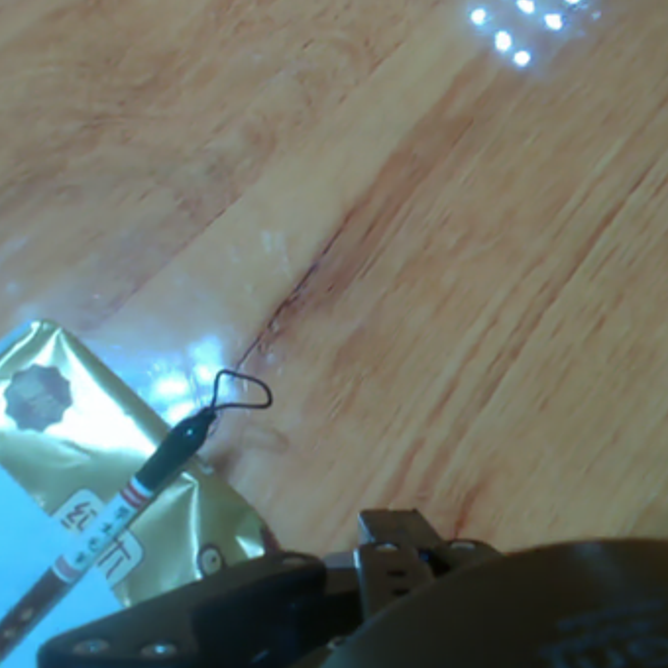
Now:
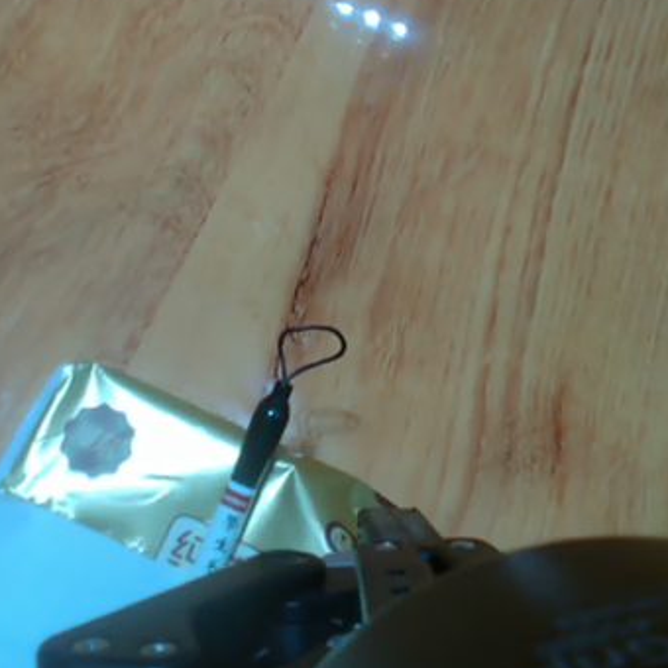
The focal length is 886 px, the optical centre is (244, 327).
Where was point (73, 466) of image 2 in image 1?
[9, 412]
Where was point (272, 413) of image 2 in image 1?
[190, 433]
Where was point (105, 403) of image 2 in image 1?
[55, 366]
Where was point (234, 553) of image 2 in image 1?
[117, 538]
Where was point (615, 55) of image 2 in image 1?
[666, 192]
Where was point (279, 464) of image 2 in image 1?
[185, 476]
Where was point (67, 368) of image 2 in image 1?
[35, 323]
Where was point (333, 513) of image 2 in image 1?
[213, 536]
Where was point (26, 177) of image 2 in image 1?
[77, 115]
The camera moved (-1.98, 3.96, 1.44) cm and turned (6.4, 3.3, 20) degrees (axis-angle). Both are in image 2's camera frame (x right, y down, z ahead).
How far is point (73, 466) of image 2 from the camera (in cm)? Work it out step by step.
In image 1: (9, 412)
Lens distortion: small
Corrected for the turn = (9, 412) rotated by (-6.4, -3.3, -20) degrees = (11, 602)
Shift in y = 602 - 466 = 136 px
Pixels from centre = 602 - 327 = 275 px
Depth = (focal length * move down - pixels from centre * move ahead) / shift = (886 * 3.96 - 275 * 1.44) / 136 = (3508.56 - 396) / 136 = 3112.56 / 136 = 22.9 cm
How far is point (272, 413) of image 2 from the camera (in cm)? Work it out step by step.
In image 1: (190, 433)
Lens distortion: small
Corrected for the turn = (190, 433) rotated by (-6.4, -3.3, -20) degrees = (196, 555)
Shift in y = 555 - 413 = 142 px
Pixels from centre = 555 - 327 = 228 px
Depth = (focal length * move down - pixels from centre * move ahead) / shift = (886 * 3.96 - 228 * 1.44) / 142 = (3508.56 - 328.32) / 142 = 3180.24 / 142 = 22.4 cm
